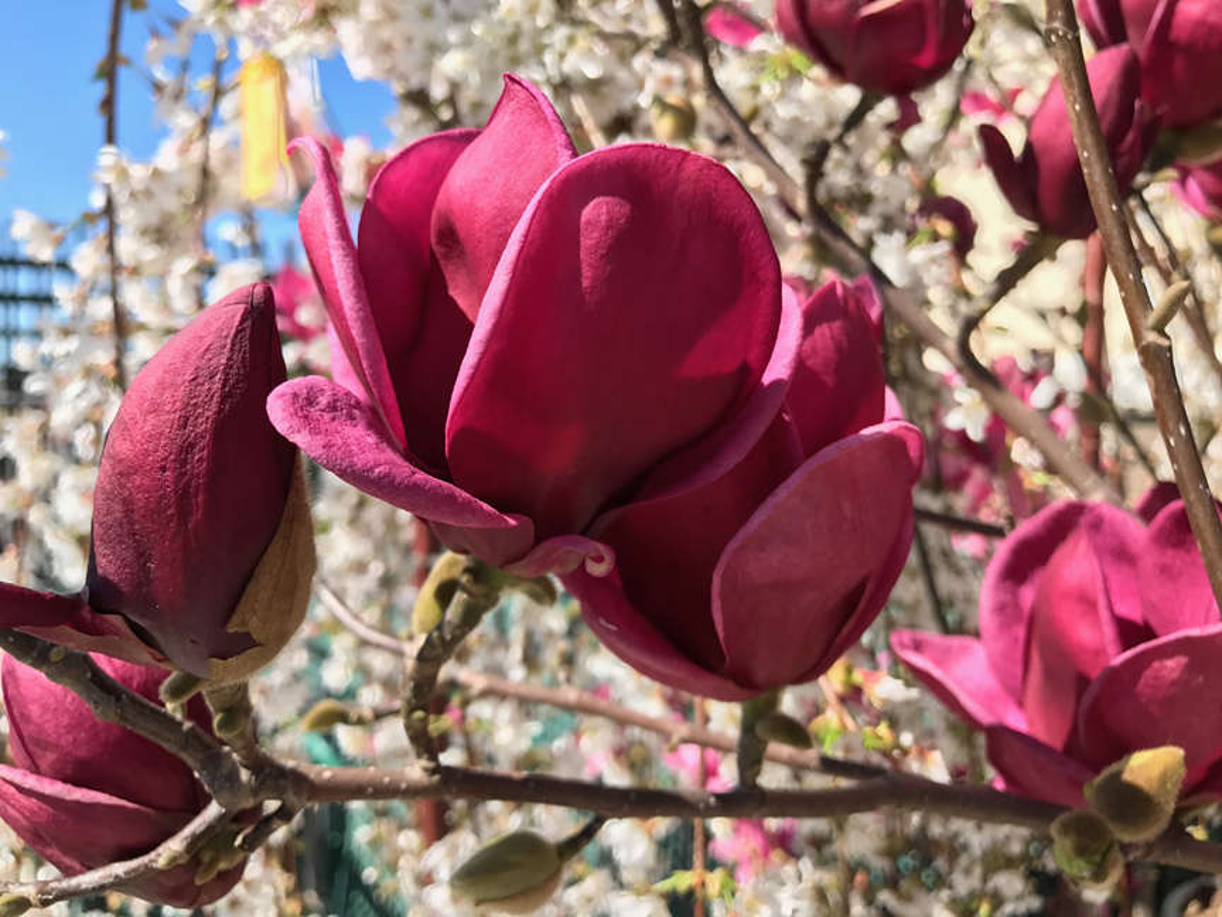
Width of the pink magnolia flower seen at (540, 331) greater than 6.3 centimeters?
yep

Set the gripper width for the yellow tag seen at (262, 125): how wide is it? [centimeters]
That'd be about 2.9 centimeters.

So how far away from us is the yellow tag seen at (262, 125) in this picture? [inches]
It's 49.8 inches away.

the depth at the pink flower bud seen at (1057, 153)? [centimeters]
58.0 centimeters from the camera.

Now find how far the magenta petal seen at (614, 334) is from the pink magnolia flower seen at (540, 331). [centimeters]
I get 1.6 centimeters.

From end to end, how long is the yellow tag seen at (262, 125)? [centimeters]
close to 10.3 centimeters

